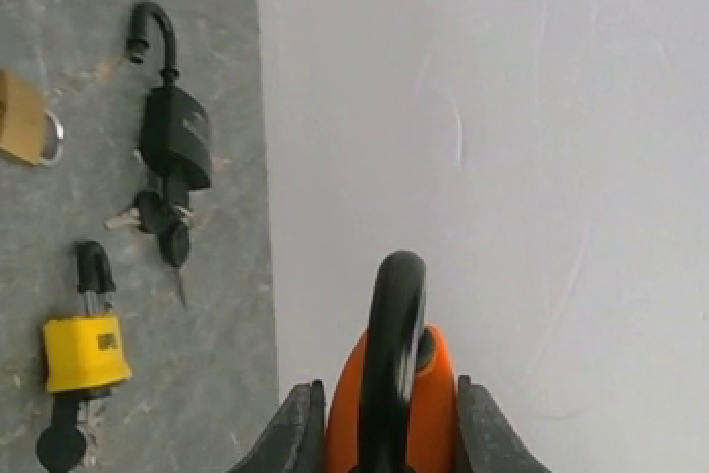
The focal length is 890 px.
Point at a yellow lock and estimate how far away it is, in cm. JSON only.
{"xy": [82, 341], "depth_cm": 42.7}
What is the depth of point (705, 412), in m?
0.762
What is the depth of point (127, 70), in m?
0.530
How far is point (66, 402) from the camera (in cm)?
42.3
